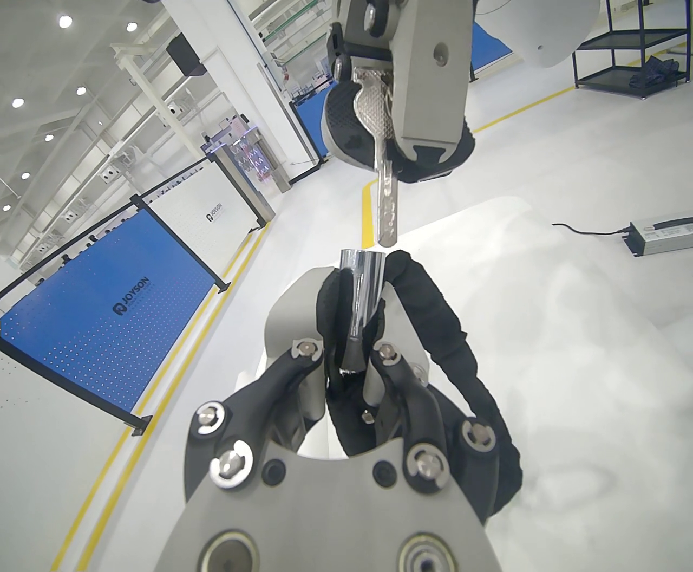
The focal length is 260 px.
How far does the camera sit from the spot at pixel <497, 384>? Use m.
0.30
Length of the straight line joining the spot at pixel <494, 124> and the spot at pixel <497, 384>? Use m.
3.03
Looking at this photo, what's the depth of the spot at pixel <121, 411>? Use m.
1.68
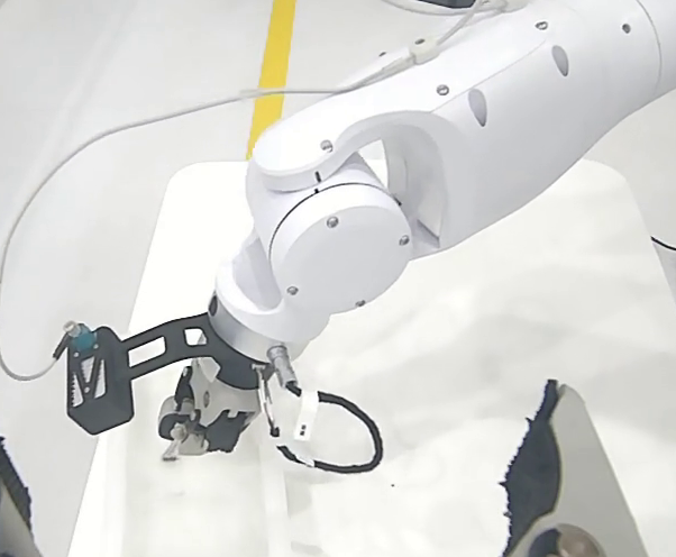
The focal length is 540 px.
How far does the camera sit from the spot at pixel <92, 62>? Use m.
2.18
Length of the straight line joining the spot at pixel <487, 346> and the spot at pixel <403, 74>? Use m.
0.36
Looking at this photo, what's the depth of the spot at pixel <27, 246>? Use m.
1.51
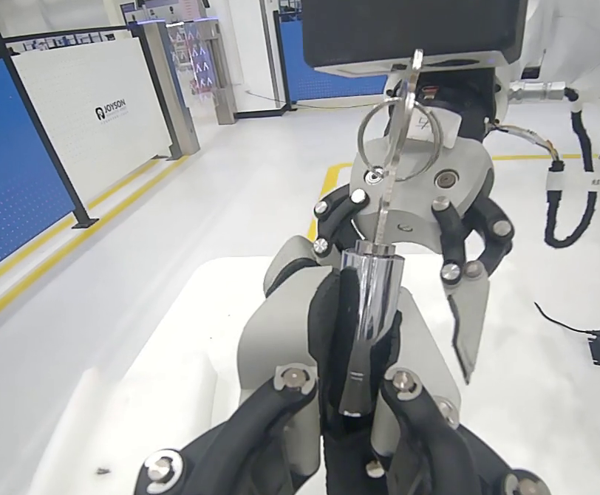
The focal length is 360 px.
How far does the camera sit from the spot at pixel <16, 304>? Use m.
1.90
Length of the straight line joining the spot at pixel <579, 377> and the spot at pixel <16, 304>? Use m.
2.58
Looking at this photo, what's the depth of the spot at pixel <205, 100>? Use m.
5.10
